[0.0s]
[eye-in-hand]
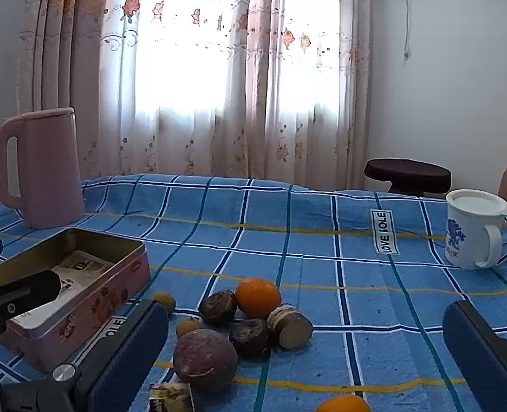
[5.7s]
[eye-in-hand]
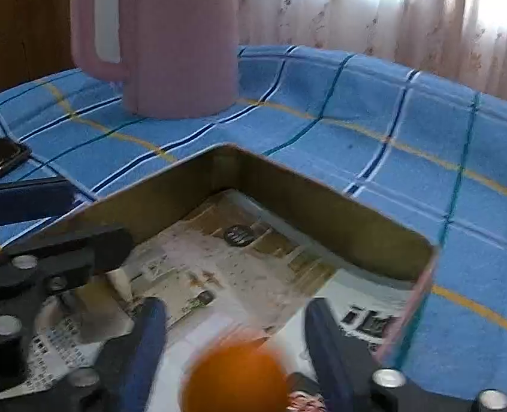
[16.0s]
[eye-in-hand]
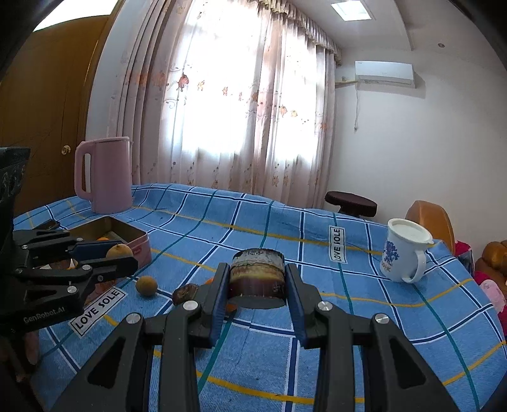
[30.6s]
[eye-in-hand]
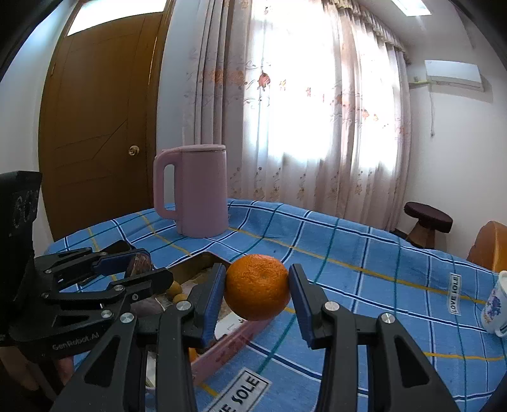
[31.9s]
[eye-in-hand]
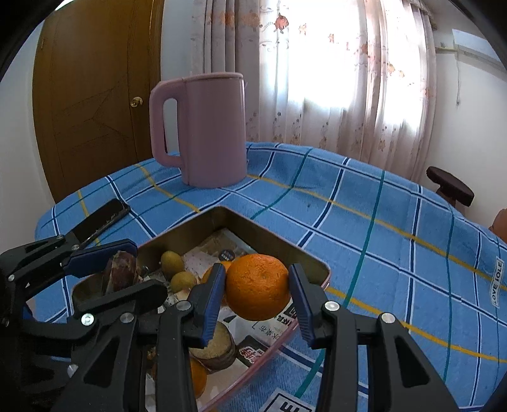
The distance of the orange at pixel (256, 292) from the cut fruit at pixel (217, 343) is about 5 cm.
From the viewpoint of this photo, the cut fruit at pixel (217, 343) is 11 cm away.
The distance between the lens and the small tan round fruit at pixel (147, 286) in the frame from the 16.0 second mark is 20 cm.
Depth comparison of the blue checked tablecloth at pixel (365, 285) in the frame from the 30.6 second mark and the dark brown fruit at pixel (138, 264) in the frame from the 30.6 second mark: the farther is the blue checked tablecloth.
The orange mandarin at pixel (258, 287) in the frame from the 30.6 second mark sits 11 cm from the camera.
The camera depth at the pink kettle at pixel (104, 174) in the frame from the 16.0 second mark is 40 cm.
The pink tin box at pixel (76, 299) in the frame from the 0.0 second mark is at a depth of 27 cm.
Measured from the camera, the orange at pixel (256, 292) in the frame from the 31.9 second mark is 11 cm away.
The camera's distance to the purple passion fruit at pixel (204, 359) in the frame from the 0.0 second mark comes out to 22 cm.
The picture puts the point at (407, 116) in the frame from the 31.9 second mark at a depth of 122 cm.
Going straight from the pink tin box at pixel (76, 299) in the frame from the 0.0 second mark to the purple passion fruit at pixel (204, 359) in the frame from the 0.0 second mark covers 14 cm.
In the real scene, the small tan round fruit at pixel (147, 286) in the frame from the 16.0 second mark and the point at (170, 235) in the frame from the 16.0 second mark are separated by 18 cm, point to point.
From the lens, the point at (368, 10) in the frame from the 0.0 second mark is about 215 cm away.
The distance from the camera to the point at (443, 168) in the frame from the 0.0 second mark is 203 cm.
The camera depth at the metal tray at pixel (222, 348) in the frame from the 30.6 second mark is 16 cm.
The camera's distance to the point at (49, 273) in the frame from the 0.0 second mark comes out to 16 cm.
